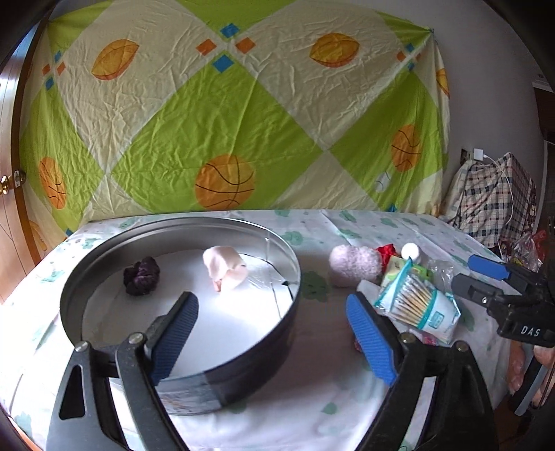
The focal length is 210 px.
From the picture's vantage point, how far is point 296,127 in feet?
1.47

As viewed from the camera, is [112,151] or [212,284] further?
[112,151]

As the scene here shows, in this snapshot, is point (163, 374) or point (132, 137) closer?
point (163, 374)

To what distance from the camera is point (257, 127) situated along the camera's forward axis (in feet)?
1.43

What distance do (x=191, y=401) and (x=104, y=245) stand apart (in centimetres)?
23.1

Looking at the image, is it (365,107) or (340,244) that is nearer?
(340,244)

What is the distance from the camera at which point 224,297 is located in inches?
9.60

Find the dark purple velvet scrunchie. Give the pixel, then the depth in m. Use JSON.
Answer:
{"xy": [141, 278], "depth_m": 0.218}

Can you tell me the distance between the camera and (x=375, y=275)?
23.5cm

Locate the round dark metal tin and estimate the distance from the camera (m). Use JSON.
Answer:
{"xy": [243, 361], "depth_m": 0.114}

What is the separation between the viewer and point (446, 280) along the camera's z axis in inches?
9.17

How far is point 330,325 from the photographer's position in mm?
214

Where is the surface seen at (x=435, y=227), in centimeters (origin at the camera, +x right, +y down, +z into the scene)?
(50.4, -3.0, 51.0)

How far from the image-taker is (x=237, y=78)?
1.219 ft

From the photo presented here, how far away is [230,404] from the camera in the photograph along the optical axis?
13.0cm

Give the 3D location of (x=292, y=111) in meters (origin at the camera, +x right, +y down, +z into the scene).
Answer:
(0.050, -0.292, 0.428)

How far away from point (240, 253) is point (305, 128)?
1.105ft

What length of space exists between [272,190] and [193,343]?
1.382 ft

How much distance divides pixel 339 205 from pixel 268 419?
1.841 feet
